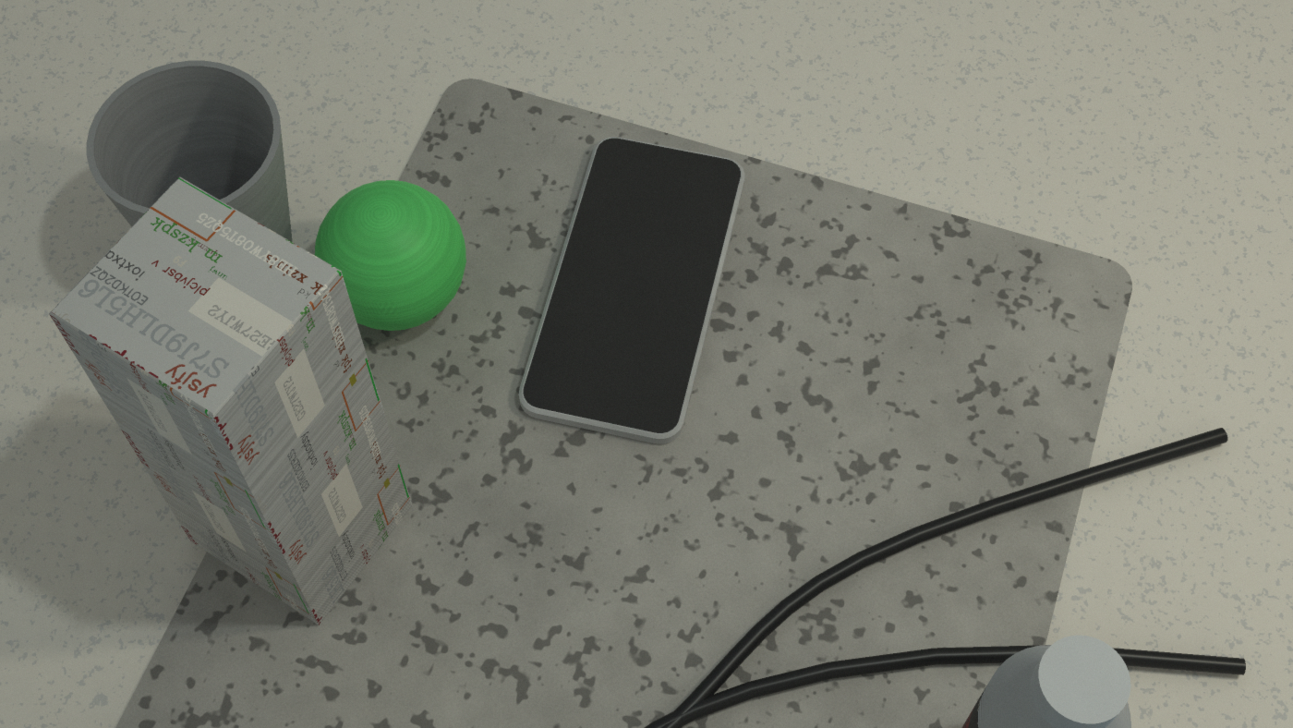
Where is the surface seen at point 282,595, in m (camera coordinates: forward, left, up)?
(0.677, 0.150, -0.095)

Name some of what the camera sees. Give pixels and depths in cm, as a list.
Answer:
- cup [192, 141]: 74.2 cm
- phone [634, 291]: 75.1 cm

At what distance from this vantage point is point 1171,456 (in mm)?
715

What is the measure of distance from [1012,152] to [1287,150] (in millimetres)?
135

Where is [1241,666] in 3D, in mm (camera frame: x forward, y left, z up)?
(668, -242, -123)

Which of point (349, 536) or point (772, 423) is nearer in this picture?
point (349, 536)

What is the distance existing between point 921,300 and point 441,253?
22.2 cm

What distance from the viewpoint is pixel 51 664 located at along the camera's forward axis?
676 mm

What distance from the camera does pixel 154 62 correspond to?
82.7 cm

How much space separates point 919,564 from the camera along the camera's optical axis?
69.6 cm

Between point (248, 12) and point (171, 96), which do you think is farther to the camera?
point (248, 12)

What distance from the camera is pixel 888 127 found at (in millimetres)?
808

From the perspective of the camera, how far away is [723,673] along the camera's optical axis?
666 millimetres

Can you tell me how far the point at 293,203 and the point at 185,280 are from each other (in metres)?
0.25

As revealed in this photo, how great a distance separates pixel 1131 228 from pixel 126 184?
462mm

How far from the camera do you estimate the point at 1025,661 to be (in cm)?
56.8

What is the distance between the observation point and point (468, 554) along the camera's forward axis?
2.290 ft
